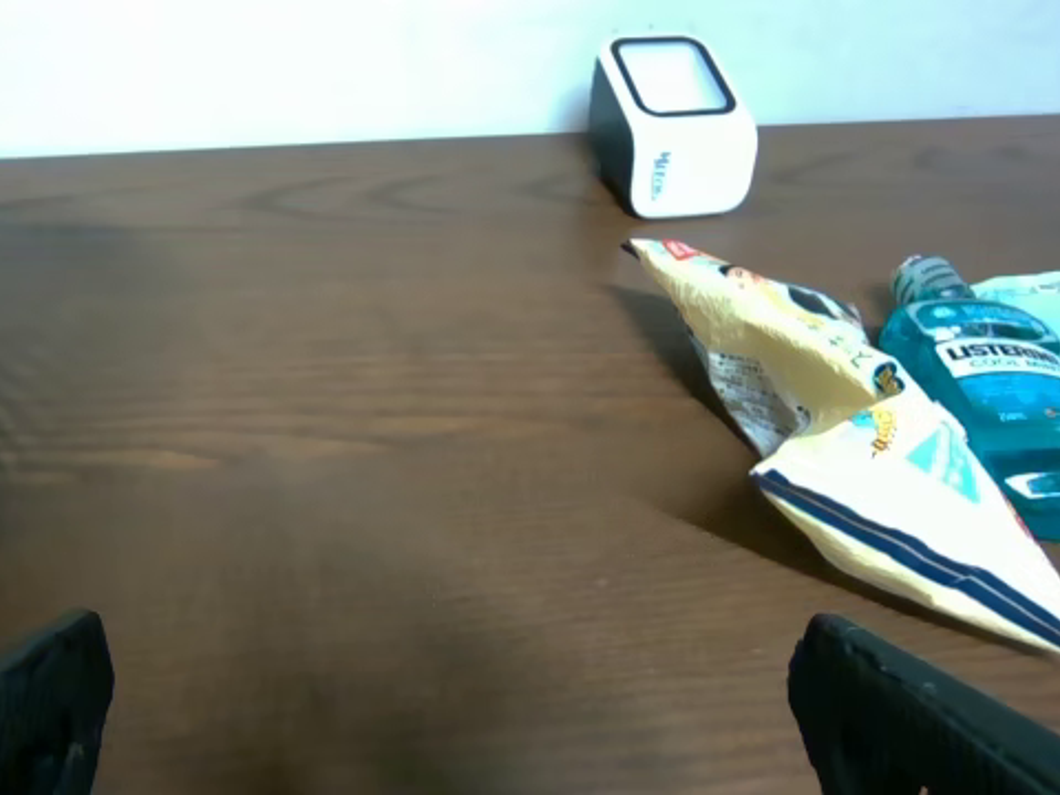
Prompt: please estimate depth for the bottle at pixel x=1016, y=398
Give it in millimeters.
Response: I'd say 302 mm.

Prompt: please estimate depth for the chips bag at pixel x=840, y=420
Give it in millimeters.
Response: I'd say 259 mm.

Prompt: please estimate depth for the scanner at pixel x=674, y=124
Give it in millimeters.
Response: I'd say 453 mm.

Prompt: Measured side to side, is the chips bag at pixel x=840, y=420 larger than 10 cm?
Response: Nope

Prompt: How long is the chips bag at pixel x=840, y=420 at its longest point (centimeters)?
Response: It's about 22.2 cm long.

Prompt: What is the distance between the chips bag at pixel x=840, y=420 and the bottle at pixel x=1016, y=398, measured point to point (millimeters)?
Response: My estimate is 109 mm.

